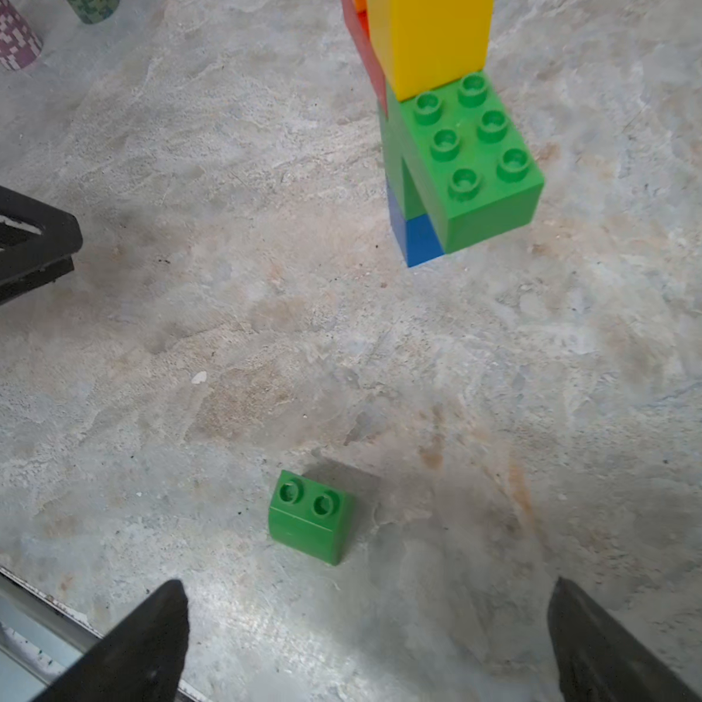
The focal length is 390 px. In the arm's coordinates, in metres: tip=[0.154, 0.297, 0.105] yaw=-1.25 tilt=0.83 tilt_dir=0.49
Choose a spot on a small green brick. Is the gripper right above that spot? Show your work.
Small green brick: at (312, 510)
Where the gripper would land: (402, 563)
Error right in the image ≈ -0.034 m
Error up in the image ≈ 0.021 m
Image right, in the arm's axes = (cos(yaw), sin(yaw)) = (cos(-1.25), sin(-1.25)) = (0.315, -0.949)
Image up, in the arm's axes = (-sin(yaw), cos(yaw)) = (0.949, 0.315)
Move = error right * image right + error up * image up = -0.034 * (0.315, -0.949) + 0.021 * (0.949, 0.315) = (0.009, 0.039) m
Target = tip + move = (0.154, 0.297) + (0.009, 0.039) = (0.163, 0.336) m
Length of the move = sqrt(0.009^2 + 0.039^2) = 0.040 m
Lined up (within 0.02 m)? 0.040 >= 0.02, so no
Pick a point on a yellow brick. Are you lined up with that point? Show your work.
Yellow brick: at (429, 37)
Where the gripper would land: (402, 563)
Error right in the image ≈ 0.023 m
Error up in the image ≈ 0.148 m
Image right, in the arm's axes = (cos(yaw), sin(yaw)) = (cos(-1.25), sin(-1.25)) = (0.315, -0.949)
Image up, in the arm's axes = (-sin(yaw), cos(yaw)) = (0.949, 0.315)
Move = error right * image right + error up * image up = 0.023 * (0.315, -0.949) + 0.148 * (0.949, 0.315) = (0.148, 0.025) m
Target = tip + move = (0.154, 0.297) + (0.148, 0.025) = (0.302, 0.322) m
Length of the move = sqrt(0.148^2 + 0.025^2) = 0.150 m
Lined up (within 0.02 m)? 0.150 >= 0.02, so no
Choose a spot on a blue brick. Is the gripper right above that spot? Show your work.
Blue brick: at (417, 240)
Where the gripper would land: (402, 563)
Error right in the image ≈ 0.014 m
Error up in the image ≈ 0.149 m
Image right, in the arm's axes = (cos(yaw), sin(yaw)) = (cos(-1.25), sin(-1.25)) = (0.315, -0.949)
Image up, in the arm's axes = (-sin(yaw), cos(yaw)) = (0.949, 0.315)
Move = error right * image right + error up * image up = 0.014 * (0.315, -0.949) + 0.149 * (0.949, 0.315) = (0.146, 0.034) m
Target = tip + move = (0.154, 0.297) + (0.146, 0.034) = (0.300, 0.331) m
Length of the move = sqrt(0.146^2 + 0.034^2) = 0.150 m
Lined up (within 0.02 m)? 0.150 >= 0.02, so no
